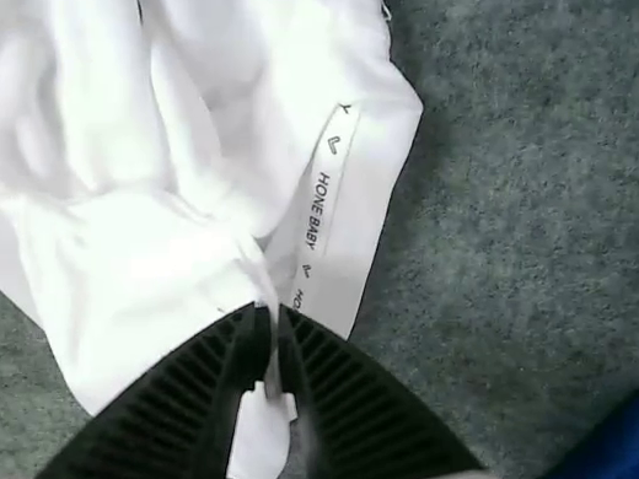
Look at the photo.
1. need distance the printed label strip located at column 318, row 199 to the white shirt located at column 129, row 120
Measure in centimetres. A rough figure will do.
Roughly 6 cm.
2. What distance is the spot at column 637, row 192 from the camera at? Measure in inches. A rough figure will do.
That's 7 in.
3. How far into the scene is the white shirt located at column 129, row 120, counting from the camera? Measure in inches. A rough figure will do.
It's roughly 6 in from the lens.
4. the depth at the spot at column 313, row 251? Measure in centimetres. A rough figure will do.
I'd say 18 cm.
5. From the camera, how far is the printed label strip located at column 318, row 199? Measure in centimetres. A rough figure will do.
17 cm from the camera.
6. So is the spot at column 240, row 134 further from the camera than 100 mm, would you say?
yes
